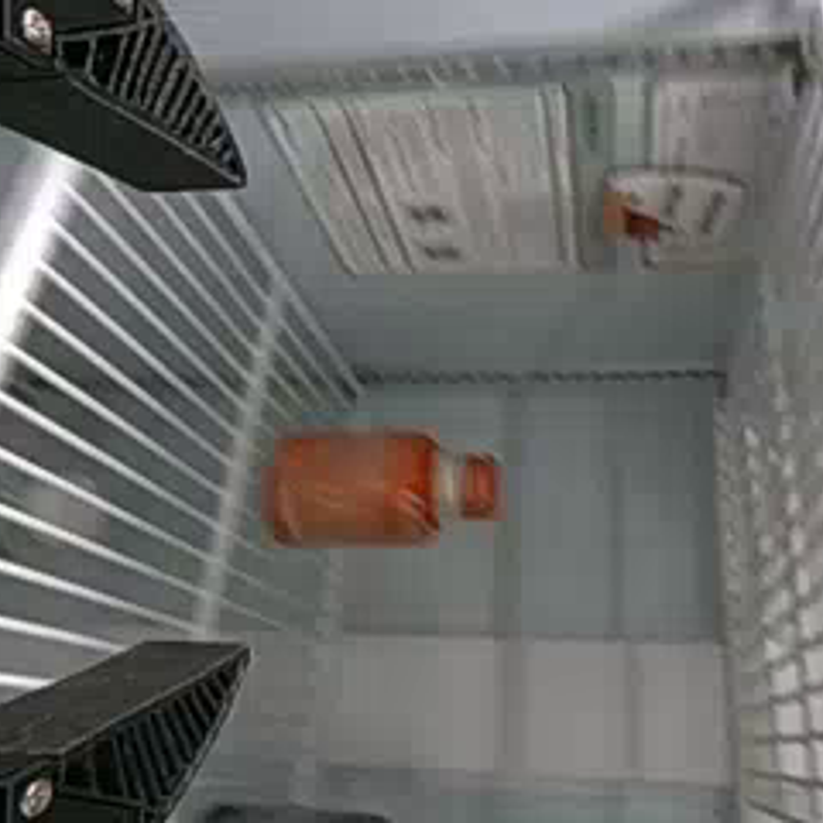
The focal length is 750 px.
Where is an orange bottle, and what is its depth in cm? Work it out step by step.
Position in the image: (365, 488)
Opposite edges: (265, 490), (495, 490)
Size in pixels = 495 − 265 = 230 px
True size ≈ 12.5 cm
Distance = focal length × true size ÷ size in pixels = 750 × 12.5 ÷ 230 = 40.8 cm
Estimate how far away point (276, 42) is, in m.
0.308
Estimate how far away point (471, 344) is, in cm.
53.0
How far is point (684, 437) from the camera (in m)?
0.565
